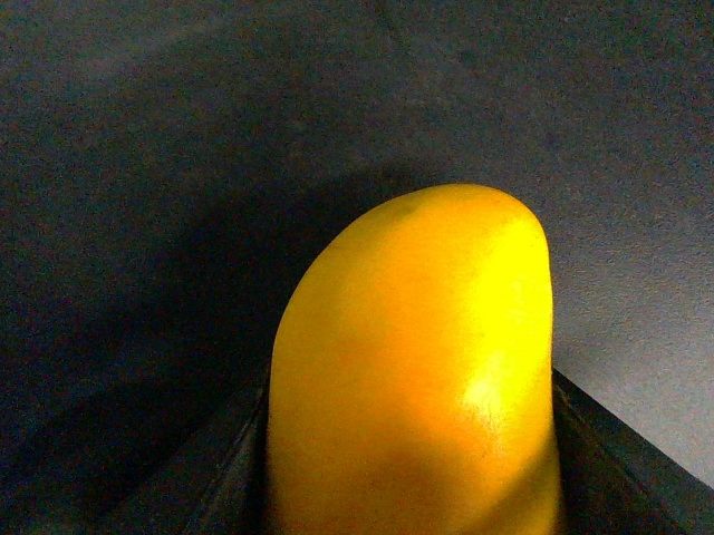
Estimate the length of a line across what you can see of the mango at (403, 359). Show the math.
Physical size ~ 5.0 cm
Endpoints: (272, 359), (551, 359)
Size in the image = 551 - 272 = 279 px
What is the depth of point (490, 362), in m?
0.068
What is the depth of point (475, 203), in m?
0.081
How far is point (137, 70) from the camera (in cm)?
15.1
